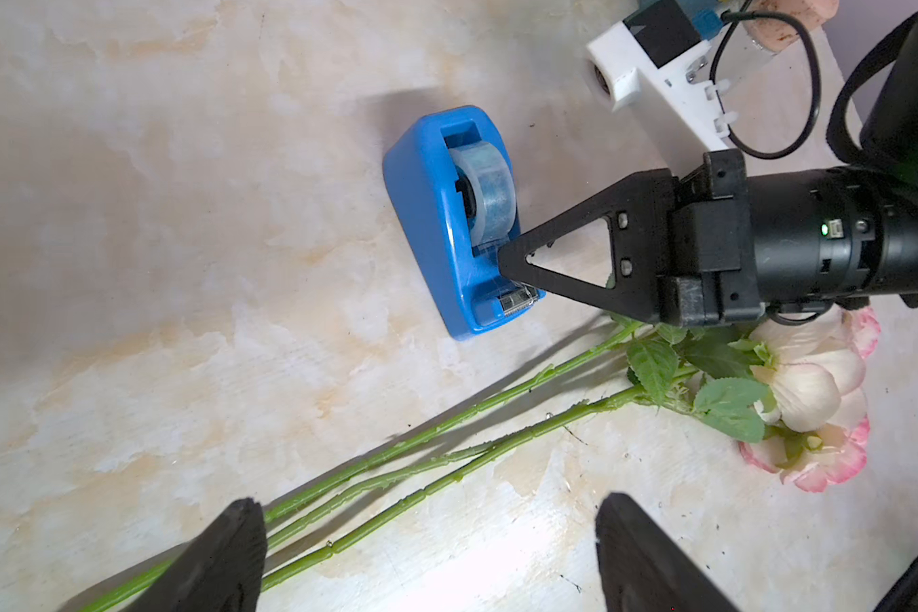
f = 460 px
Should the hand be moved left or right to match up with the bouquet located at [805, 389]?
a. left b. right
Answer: b. right
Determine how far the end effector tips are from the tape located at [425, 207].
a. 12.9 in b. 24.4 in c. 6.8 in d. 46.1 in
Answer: c. 6.8 in
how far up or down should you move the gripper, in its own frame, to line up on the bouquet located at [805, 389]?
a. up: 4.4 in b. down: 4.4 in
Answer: b. down: 4.4 in
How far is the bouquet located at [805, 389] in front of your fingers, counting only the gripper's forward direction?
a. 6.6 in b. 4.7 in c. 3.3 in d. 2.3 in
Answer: a. 6.6 in
